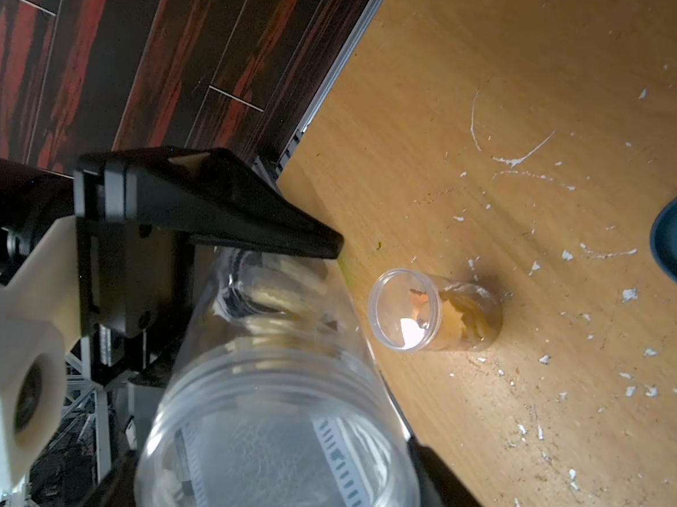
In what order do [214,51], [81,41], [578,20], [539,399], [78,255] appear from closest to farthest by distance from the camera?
[78,255] → [539,399] → [578,20] → [81,41] → [214,51]

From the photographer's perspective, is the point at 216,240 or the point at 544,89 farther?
the point at 544,89

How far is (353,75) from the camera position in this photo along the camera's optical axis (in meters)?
0.587

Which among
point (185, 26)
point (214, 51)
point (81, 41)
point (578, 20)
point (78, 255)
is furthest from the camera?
point (214, 51)

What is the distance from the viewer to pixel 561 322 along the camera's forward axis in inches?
14.46

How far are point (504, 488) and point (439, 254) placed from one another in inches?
8.39

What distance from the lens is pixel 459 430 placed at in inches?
16.13

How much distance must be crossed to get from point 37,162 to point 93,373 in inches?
21.95

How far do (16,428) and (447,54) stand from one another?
0.516 metres

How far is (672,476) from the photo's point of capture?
311 millimetres

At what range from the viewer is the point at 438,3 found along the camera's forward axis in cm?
50.2

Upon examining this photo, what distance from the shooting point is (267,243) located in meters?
0.145

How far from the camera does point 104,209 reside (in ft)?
0.450

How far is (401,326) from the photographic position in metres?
0.338

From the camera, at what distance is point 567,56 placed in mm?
395

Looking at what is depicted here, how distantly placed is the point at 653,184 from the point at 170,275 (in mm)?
362

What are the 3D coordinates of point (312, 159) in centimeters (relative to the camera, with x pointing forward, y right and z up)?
(62.2, -4.5, 14.1)

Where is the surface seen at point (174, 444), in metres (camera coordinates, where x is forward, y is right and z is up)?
(0.072, -0.033, -0.036)

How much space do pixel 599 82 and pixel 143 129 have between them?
0.583m

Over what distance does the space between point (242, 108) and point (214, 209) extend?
574mm

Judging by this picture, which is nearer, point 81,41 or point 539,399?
point 539,399

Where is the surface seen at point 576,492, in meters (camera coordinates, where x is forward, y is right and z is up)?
(0.344, 0.182, -0.176)
